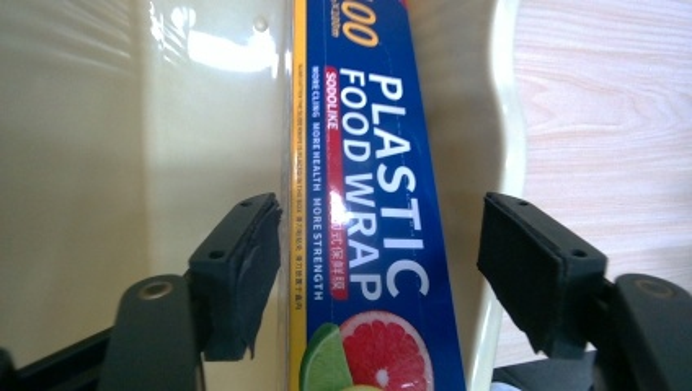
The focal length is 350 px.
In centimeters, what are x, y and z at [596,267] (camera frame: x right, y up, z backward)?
(4.9, -1.4, -6.8)

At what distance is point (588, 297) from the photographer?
70 millimetres

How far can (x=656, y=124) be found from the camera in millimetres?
318

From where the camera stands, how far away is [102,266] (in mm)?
170

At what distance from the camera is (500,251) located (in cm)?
8.8

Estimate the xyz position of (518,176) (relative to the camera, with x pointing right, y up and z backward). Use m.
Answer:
(0.052, 0.005, -0.105)

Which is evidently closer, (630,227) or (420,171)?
(420,171)

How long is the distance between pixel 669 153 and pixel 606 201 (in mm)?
79

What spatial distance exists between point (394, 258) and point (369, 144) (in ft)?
0.12

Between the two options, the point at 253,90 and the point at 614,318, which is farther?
the point at 253,90

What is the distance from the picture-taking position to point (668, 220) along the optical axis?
352mm

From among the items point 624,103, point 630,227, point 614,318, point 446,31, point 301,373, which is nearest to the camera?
point 614,318

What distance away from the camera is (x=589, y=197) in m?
0.32

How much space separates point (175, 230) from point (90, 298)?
79 mm

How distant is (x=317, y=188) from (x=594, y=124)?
30.8 cm

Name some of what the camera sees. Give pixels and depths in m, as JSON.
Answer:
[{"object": "box", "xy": [376, 163], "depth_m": 0.106}]

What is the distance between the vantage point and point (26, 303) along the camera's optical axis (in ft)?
0.39

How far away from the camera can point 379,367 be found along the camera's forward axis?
8.6cm
